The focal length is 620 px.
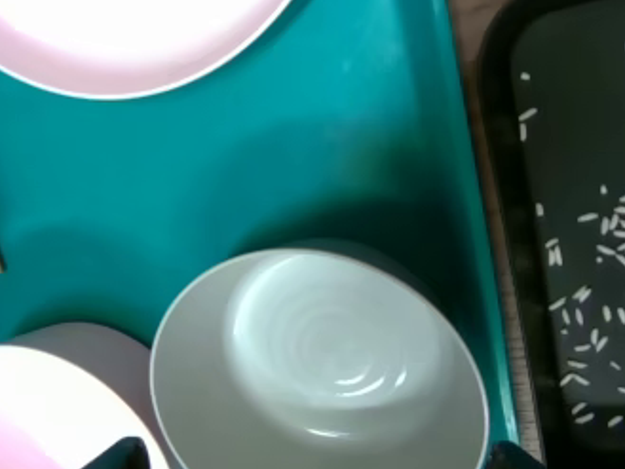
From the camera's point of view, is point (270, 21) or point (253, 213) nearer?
point (270, 21)

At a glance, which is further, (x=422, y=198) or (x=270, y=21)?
(x=422, y=198)

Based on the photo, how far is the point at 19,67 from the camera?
0.750 feet

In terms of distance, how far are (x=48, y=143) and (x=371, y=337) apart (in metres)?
0.157

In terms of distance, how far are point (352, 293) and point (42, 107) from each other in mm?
148

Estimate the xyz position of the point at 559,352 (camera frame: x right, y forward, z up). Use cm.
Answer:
(9.3, 23.0, -4.4)

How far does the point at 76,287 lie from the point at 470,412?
0.179 metres

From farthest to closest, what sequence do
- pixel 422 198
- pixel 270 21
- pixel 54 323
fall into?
pixel 54 323 → pixel 422 198 → pixel 270 21

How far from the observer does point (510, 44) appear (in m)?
0.201

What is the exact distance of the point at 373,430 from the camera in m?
0.257

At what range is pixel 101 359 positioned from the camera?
0.876 feet

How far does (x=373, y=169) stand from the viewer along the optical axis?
0.227 meters

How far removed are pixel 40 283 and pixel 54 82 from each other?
103 mm

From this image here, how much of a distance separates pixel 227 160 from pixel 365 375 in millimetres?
103

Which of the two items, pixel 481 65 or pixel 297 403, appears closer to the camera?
pixel 481 65

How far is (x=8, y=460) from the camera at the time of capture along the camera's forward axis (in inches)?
12.58

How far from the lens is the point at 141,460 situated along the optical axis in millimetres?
90

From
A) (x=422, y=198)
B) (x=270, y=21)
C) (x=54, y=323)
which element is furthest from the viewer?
(x=54, y=323)

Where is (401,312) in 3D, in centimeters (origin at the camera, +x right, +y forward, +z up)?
(3.5, 23.8, -3.0)

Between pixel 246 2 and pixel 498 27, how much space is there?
84mm

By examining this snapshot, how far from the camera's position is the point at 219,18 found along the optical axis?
0.217 meters

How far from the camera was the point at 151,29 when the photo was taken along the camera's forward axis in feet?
0.740

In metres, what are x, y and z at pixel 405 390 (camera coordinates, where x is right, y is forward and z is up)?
(0.038, 0.249, -0.063)
